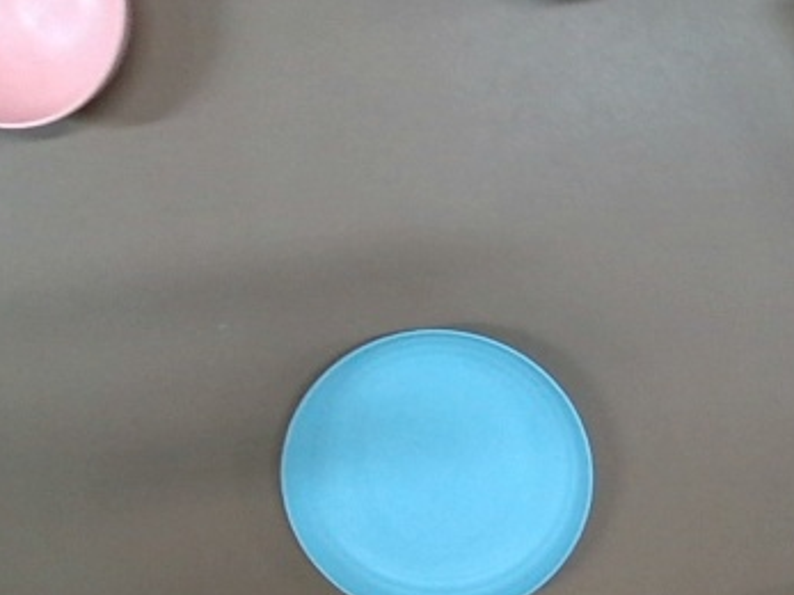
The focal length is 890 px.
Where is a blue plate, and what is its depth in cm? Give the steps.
Position in the image: (435, 465)
Edge pixels: (282, 476), (591, 476)
Span in the image = 591 − 282 = 309 px
Physical span ≈ 20.3 cm
Distance from the camera = focal length × physical span / span in the image = 890 × 20.3 / 309 = 58.5 cm
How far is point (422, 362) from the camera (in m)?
0.574
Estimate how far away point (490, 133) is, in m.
0.546
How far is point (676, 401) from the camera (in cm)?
57.9
